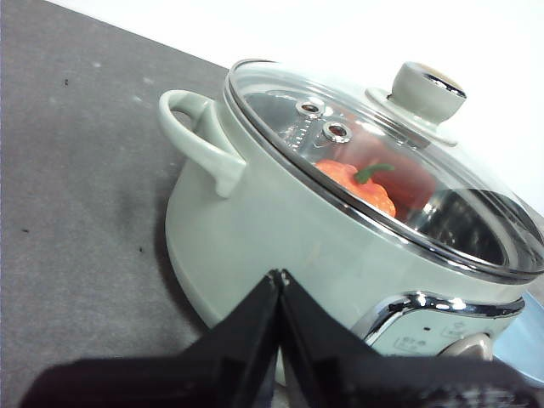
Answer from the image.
Q: distance from camera to the surface at 200,66 (cm)? Digits only.
A: 68.3
Q: Along the viewing direction, how far away is the surface at 497,79 (cm)? Digits only.
A: 93.2
Q: I want to know how far the surface at 148,107 is from the camera. Give it in cm. Digits only.
A: 47.2
Q: Quick one: depth of the surface at 97,341 (cm)? Digits only.
A: 21.9
Q: In this image, is the surface at 130,291 over 10 cm away from the camera? Reply YES or NO.
A: YES.
Q: Depth reading at the surface at 397,63 (cm)? Digits only.
A: 85.2
Q: If you stretched a string from the surface at 148,107 straight to the surface at 97,341, how long would it be (cm)? Digits only.
A: 32.5
Q: Along the viewing direction, how far away is the surface at 303,305 (cm)? Digits only.
A: 10.1
